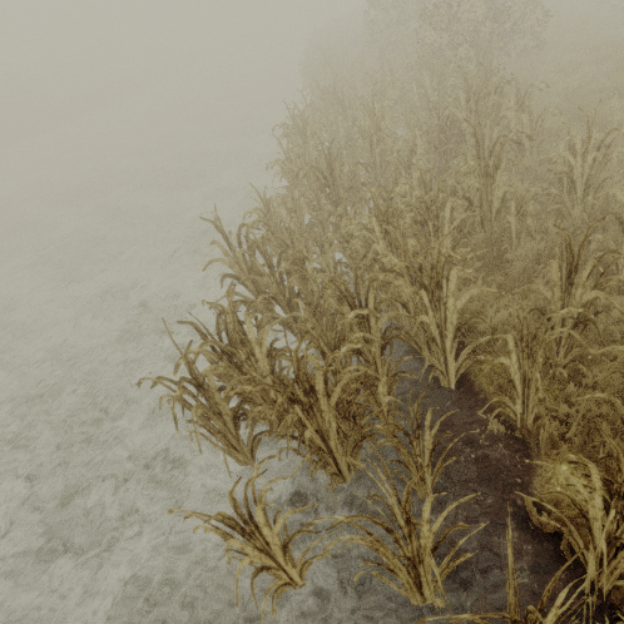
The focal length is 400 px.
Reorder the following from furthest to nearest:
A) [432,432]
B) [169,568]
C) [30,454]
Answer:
[30,454] → [169,568] → [432,432]

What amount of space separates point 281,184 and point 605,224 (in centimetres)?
833

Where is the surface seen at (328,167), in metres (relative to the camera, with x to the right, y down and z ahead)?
(0.30, -2.45, 6.90)

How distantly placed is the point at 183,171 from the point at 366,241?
1260cm

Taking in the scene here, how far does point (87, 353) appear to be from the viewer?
24.0 ft

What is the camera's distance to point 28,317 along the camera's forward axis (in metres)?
9.11

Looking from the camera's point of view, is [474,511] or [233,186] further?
[233,186]

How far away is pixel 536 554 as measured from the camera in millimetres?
3019

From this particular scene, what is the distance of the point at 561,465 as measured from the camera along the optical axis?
3464mm

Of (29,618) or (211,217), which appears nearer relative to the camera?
(29,618)

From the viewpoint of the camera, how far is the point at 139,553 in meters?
4.07

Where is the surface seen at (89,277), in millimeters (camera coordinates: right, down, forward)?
(-5386, -820, 9991)

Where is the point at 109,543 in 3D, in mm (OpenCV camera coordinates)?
(-2147, 2467, 4257)

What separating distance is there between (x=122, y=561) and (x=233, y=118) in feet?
73.0

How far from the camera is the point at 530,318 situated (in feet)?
13.6

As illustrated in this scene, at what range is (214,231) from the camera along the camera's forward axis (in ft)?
33.7

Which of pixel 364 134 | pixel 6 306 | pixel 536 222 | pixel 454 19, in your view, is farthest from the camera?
pixel 454 19

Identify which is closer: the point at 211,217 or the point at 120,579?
the point at 120,579

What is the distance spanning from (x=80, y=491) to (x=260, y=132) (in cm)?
1634

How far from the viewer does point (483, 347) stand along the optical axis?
4747 mm
